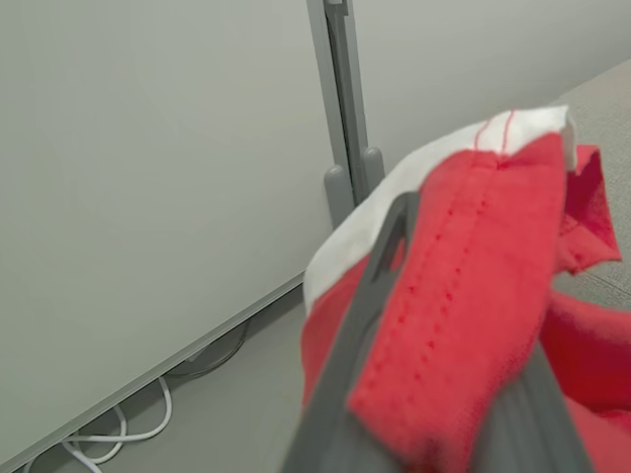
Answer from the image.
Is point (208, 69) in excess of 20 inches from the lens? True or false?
true
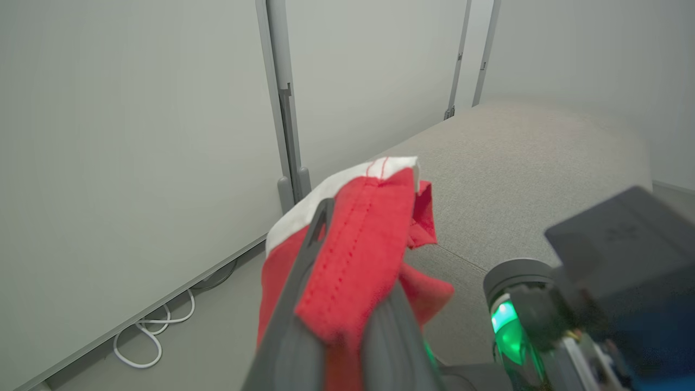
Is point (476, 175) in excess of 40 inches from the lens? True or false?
false
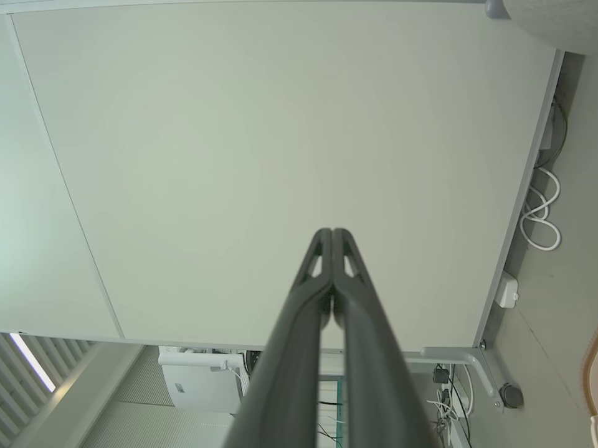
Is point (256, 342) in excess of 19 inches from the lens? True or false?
true
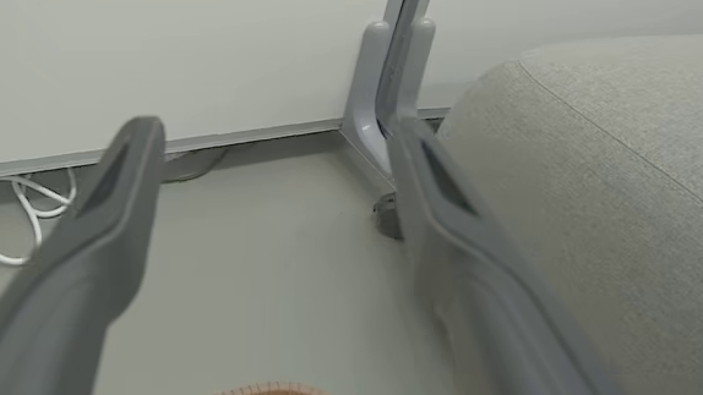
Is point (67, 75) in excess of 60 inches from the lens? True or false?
false
